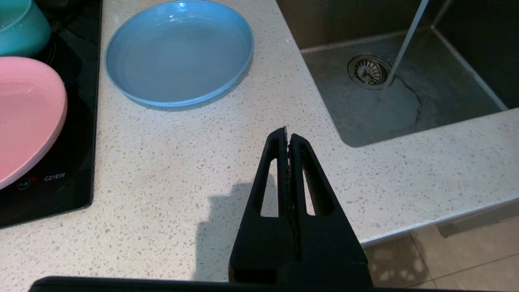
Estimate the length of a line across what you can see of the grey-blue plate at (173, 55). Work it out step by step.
Real span ≈ 19.9 cm
Edge pixels: (107, 74), (252, 34)
Apparent span = √((252 - 107)² + (74 - 34)²) = 150 px
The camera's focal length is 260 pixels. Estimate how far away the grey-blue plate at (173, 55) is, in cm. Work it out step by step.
Distance = focal length × real span / apparent span = 260 × 19.9 / 150 = 34.5 cm
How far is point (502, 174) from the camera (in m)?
0.29
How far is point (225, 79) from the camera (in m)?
0.35
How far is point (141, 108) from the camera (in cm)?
34.9
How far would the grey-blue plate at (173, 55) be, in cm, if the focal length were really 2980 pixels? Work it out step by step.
Distance = focal length × real span / apparent span = 2980 × 19.9 / 150 = 395.3 cm
